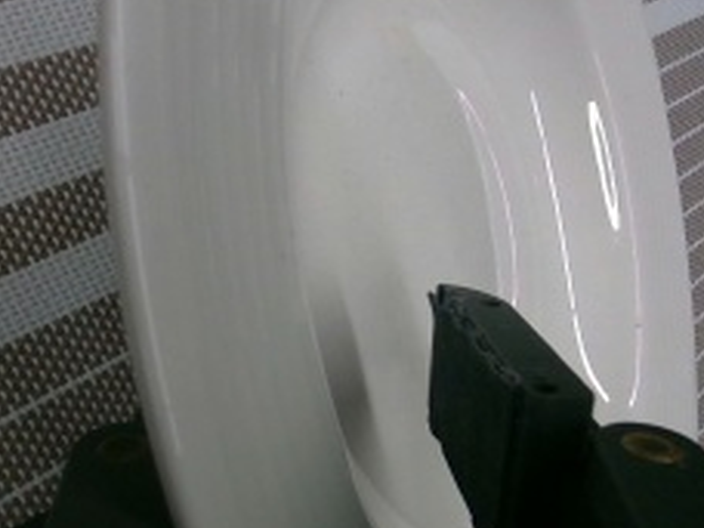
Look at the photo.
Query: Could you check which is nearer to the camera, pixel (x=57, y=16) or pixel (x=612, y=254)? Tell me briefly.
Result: The closer one is pixel (x=57, y=16).
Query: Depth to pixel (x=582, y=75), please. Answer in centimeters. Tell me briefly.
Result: 17.9 cm or so.
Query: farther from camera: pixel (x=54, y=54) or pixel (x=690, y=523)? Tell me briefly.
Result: My answer is pixel (x=54, y=54).
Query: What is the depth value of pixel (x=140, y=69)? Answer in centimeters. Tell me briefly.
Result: It's roughly 5.6 cm from the lens.
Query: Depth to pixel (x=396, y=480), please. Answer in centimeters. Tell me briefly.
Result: The camera is 13.5 cm from pixel (x=396, y=480).
